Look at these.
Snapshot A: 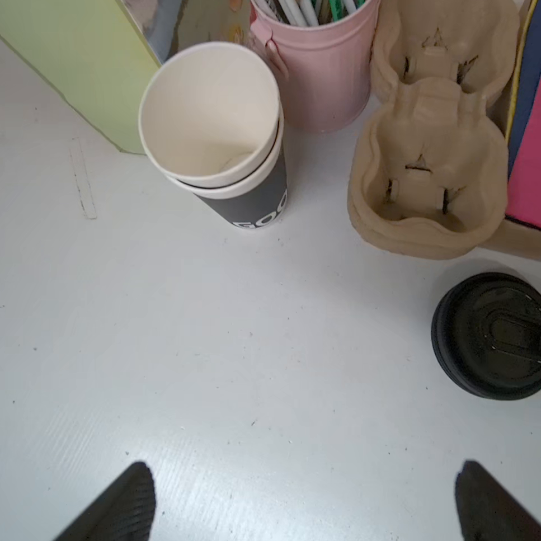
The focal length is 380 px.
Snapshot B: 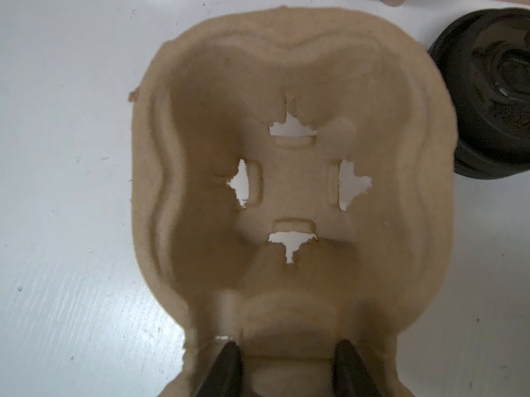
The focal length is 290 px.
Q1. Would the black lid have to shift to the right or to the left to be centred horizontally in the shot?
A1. Left.

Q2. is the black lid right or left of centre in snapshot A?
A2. Right.

